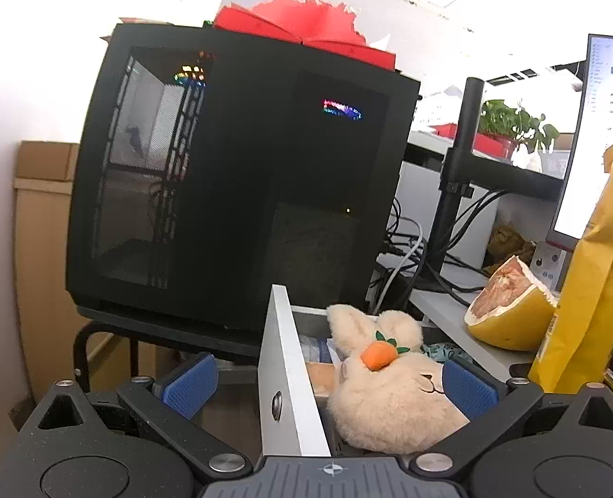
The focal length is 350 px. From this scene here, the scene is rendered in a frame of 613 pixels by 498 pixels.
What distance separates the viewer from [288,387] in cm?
21.2

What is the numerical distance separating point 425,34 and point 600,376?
335.5 cm

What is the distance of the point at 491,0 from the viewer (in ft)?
6.112

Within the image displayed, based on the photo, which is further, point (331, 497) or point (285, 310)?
point (285, 310)

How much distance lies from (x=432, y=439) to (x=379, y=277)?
12.12 inches

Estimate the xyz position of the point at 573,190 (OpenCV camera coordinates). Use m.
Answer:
(0.343, -0.085, 0.354)

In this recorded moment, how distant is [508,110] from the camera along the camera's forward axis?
2.898ft

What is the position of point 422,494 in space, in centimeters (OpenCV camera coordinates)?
(1.9, 4.1, 4.6)

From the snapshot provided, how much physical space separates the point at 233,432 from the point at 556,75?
389.6 centimetres

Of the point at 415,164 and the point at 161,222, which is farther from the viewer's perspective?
the point at 415,164

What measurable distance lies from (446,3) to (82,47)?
2562 mm

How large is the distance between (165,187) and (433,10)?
288.7 centimetres

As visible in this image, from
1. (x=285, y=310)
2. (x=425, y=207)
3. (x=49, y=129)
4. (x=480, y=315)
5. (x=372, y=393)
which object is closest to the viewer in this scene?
(x=372, y=393)

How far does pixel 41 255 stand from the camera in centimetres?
72.0

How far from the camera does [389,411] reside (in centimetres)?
21.9

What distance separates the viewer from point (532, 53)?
2333 mm

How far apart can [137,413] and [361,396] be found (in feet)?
0.639

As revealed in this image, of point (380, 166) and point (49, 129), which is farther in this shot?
point (49, 129)

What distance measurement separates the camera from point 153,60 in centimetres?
36.4

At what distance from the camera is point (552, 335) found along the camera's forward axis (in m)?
0.205

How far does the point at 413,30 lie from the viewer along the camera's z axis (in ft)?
8.727

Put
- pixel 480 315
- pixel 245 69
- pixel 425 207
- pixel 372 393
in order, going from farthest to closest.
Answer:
pixel 425 207 → pixel 245 69 → pixel 480 315 → pixel 372 393

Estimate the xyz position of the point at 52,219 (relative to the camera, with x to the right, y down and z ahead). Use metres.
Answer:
(-0.643, -0.088, 0.714)
